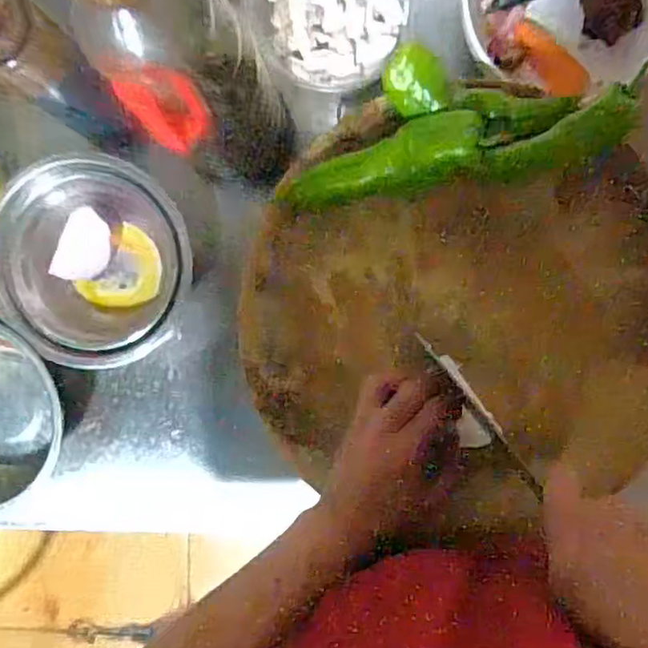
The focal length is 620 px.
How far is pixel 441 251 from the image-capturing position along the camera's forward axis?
0.530 m

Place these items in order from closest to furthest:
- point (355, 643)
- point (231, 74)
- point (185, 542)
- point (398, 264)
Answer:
point (355, 643), point (231, 74), point (398, 264), point (185, 542)

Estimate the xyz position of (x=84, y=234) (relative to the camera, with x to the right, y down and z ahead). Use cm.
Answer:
(-22.0, -7.8, 63.6)

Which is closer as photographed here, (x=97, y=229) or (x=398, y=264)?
(x=398, y=264)

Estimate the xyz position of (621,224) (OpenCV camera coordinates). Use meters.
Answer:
(0.246, -0.081, 0.502)

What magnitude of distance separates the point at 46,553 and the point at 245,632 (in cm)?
143.9

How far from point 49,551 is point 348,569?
1455mm

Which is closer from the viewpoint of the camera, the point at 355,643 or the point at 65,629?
the point at 355,643

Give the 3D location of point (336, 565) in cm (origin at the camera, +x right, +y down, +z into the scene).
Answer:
(1.0, 18.4, 45.2)

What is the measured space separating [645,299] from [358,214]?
25.3cm

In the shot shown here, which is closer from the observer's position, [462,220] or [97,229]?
[462,220]

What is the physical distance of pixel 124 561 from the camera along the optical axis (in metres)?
1.668

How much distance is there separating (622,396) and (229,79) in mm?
403

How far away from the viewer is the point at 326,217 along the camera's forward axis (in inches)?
21.40

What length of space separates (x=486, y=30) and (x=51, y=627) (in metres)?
1.749

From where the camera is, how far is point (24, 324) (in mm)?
621

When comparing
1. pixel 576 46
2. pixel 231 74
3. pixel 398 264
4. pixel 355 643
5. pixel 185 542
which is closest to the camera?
pixel 355 643

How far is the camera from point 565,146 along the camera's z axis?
491mm

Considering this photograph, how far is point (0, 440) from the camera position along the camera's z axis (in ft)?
2.253

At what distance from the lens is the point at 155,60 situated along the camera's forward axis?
0.435 metres

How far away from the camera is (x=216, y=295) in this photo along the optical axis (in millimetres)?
658

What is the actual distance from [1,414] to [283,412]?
33.1 centimetres

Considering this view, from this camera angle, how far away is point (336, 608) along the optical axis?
433mm
